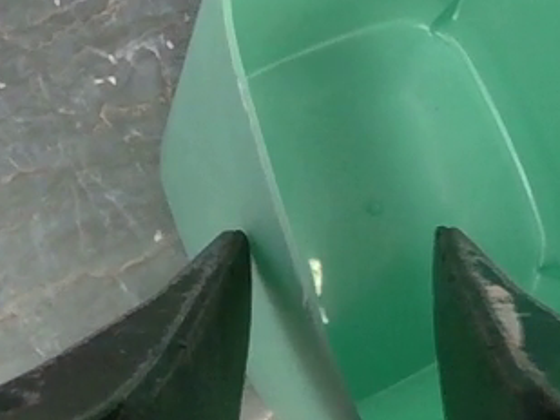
Q: Give me the depth of the spot at pixel [102, 357]. Give it in m. Answer in JSON.
A: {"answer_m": 0.091}
Q: What's the distance to the spot at pixel [269, 136] from the camera position, in m? Answer in JSON.
A: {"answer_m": 0.373}
Q: Quick one: depth of the spot at pixel [240, 334], in m? Answer in JSON.
A: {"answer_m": 0.133}
Q: am i right that the spot at pixel [488, 324] is further from camera than the spot at pixel [339, 259]
Answer in JSON.
A: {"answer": false}
Q: Is the spot at pixel [337, 163] in excess of 0.52m from the lens? Answer in JSON.
A: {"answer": false}
Q: distance camera the spot at pixel [91, 299]
Give it in m. Answer in JSON.
A: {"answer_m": 0.356}
Q: Not the pixel distance, the real one: how far is the spot at pixel [240, 334] from the spot at pixel [91, 299], in m? Answer in JSON.
A: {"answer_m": 0.236}
